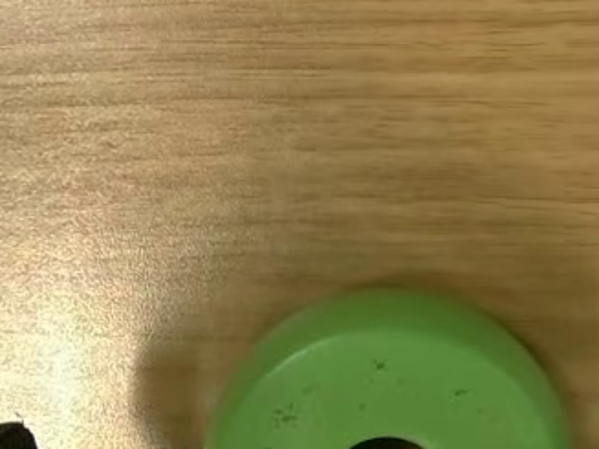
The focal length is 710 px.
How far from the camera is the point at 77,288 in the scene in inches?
4.70

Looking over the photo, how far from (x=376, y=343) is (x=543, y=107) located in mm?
46

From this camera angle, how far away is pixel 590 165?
108 millimetres

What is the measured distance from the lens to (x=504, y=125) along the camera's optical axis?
0.358 feet

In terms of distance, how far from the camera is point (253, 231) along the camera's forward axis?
0.115 m

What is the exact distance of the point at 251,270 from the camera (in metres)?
0.116

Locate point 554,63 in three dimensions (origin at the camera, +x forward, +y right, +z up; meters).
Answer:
(0.107, 0.040, 0.025)

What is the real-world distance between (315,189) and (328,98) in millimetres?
15

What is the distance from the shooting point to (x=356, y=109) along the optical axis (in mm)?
112

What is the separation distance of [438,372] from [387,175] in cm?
3.3

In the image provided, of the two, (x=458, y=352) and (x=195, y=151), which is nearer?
(x=458, y=352)

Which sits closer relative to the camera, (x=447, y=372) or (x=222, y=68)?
(x=447, y=372)

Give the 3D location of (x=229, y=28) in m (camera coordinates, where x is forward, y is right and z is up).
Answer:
(0.113, -0.011, 0.031)

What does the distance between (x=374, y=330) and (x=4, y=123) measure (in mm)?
69

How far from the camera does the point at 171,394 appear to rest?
0.119 meters

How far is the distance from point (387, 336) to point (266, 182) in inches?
1.32

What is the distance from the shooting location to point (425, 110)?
4.34 inches

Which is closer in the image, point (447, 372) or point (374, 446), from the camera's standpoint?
point (447, 372)

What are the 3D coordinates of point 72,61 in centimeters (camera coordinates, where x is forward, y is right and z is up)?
(11.6, -3.6, 2.6)

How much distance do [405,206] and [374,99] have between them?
0.017 metres

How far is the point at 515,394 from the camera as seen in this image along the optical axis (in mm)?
93
